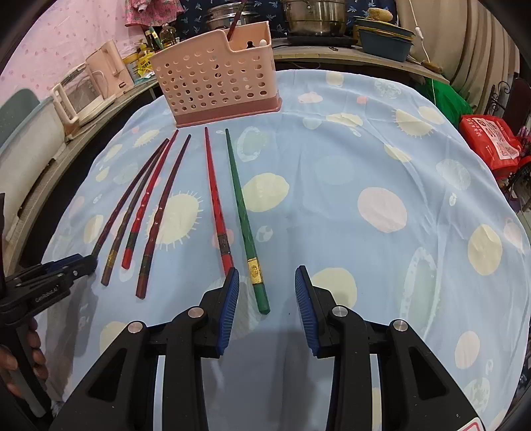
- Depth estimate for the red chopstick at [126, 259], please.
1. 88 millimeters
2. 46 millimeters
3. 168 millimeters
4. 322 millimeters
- 3.
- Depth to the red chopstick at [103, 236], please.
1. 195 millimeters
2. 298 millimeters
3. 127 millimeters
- 1.
